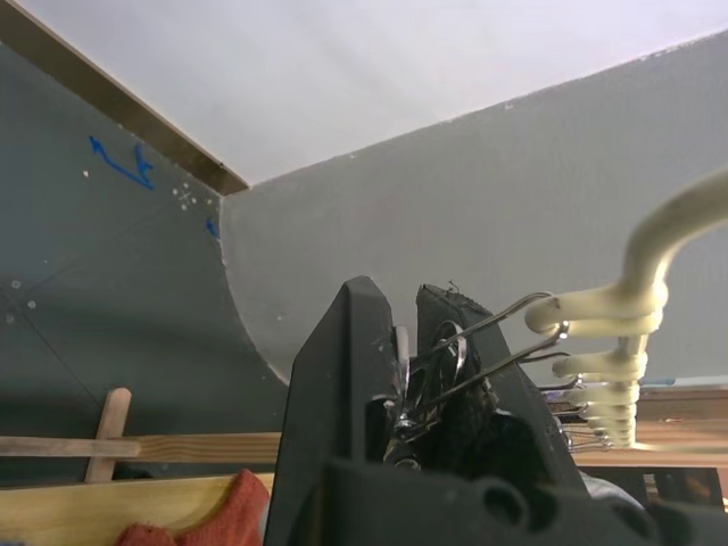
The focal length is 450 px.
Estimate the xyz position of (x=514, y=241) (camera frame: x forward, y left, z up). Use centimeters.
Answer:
(74.3, -25.6, 5.4)

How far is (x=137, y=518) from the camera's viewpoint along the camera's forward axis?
0.820 ft

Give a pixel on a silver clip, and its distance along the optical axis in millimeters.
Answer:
(481, 375), 68 millimeters

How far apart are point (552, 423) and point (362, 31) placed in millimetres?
719

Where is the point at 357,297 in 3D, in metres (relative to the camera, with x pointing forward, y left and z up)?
(0.079, 0.001, -0.004)

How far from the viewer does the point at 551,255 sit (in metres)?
0.715

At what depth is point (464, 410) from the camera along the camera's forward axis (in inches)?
2.72

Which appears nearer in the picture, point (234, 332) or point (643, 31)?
point (643, 31)

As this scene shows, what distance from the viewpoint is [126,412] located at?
0.776m

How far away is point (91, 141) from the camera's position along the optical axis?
851 millimetres

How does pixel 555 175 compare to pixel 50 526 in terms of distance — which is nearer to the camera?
pixel 50 526

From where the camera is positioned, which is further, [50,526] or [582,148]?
[582,148]

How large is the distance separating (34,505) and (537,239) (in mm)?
698

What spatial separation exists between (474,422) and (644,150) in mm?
739

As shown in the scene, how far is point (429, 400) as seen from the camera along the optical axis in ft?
0.246

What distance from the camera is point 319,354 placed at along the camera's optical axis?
75 millimetres

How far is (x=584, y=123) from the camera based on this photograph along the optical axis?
2.276 feet

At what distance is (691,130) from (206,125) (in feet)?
2.694
